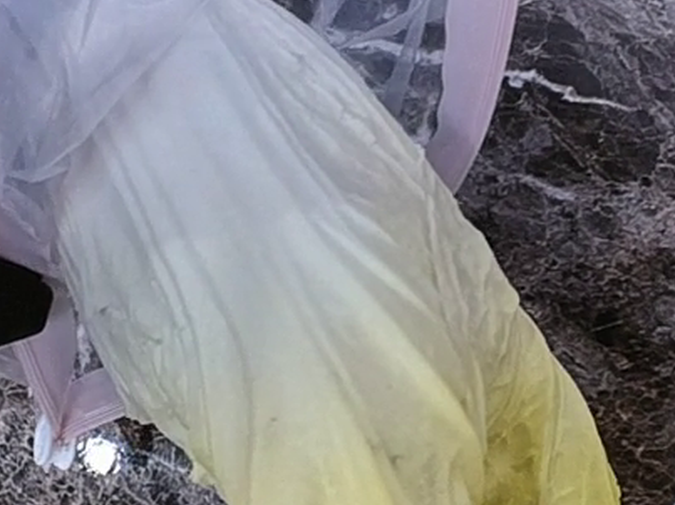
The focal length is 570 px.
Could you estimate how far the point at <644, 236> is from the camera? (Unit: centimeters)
Somewhere near 15.0 cm.
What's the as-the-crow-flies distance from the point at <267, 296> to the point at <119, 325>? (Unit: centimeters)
Roughly 2.8 cm in a straight line.
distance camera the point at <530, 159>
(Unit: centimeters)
Somewhere near 16.1 cm.
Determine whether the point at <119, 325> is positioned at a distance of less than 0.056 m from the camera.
No.
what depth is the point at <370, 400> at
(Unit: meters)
The depth is 0.071 m.
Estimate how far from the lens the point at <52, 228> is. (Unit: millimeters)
95 mm from the camera.
